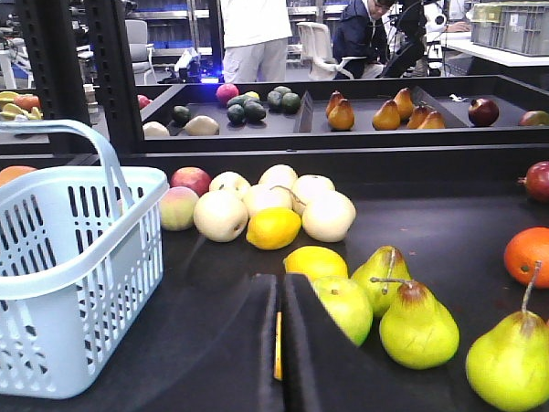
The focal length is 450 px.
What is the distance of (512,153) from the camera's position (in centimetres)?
90.0

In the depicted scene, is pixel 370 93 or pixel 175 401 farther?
pixel 370 93

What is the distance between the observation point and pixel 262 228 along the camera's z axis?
675 millimetres

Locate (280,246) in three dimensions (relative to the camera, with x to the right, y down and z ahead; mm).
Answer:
(9, 62, 696)

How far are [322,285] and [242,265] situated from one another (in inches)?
7.69

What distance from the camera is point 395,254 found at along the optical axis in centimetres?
52.0

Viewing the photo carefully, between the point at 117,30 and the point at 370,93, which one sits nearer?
the point at 117,30

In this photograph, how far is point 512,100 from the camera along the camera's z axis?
150.5 centimetres

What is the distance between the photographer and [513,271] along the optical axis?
1.938 feet

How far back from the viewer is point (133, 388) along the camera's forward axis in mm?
463

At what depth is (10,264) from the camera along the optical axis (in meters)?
0.560

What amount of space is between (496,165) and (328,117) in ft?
1.867

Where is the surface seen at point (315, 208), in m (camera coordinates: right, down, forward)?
(0.063, 0.004, 0.697)

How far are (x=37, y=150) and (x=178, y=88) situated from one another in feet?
2.141

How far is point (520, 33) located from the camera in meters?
2.156

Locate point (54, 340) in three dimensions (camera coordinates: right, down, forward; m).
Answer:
(-0.196, 0.120, 0.412)

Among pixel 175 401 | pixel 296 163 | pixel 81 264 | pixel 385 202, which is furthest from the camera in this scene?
pixel 296 163

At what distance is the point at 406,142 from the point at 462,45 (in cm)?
198.0

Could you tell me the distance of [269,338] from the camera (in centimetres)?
8.7

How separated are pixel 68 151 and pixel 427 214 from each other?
749 millimetres

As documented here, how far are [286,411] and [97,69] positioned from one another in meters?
0.908

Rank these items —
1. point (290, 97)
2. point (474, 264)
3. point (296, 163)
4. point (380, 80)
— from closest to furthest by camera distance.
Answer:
point (474, 264)
point (296, 163)
point (290, 97)
point (380, 80)
